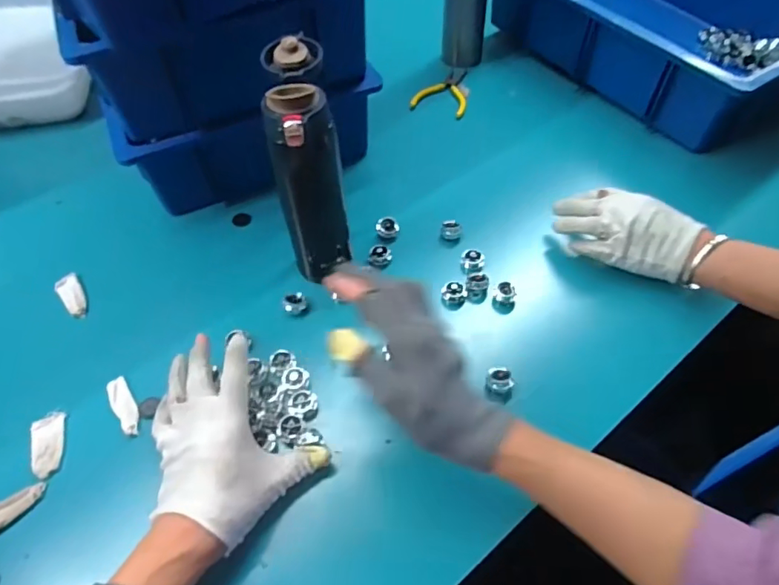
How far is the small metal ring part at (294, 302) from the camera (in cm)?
55.4
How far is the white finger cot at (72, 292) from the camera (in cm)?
57.2
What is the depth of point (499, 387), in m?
0.475
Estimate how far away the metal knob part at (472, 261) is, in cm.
58.0
